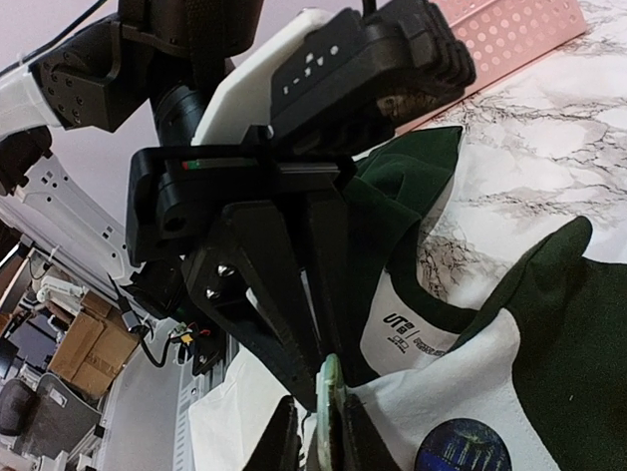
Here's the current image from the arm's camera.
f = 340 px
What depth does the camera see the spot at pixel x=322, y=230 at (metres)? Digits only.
0.128
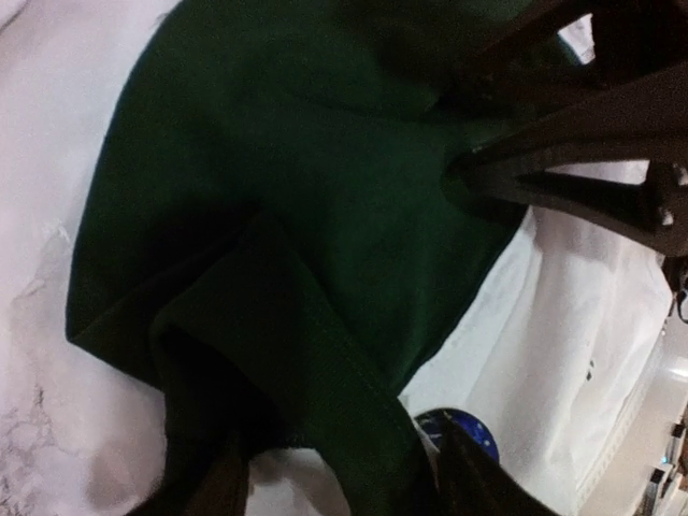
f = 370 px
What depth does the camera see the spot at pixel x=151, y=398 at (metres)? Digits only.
0.091
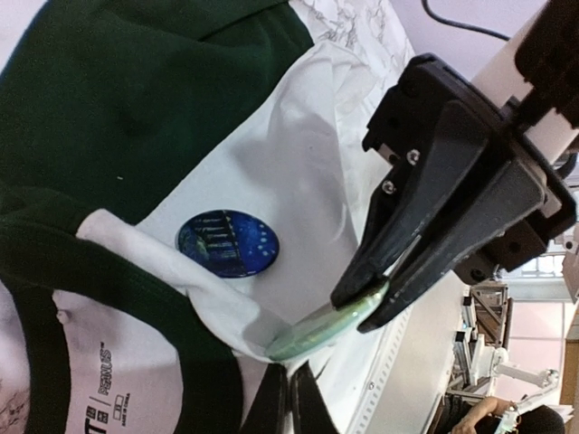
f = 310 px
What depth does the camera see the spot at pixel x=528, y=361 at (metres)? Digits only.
2.182
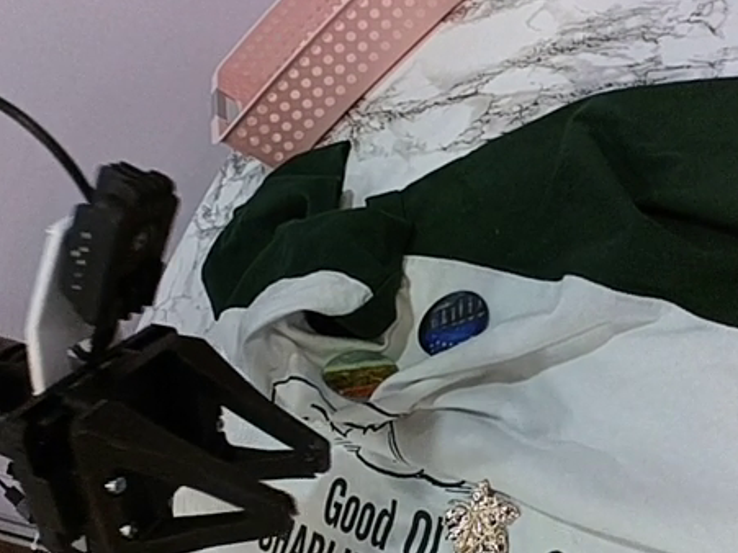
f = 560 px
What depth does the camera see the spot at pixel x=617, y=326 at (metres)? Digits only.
0.231
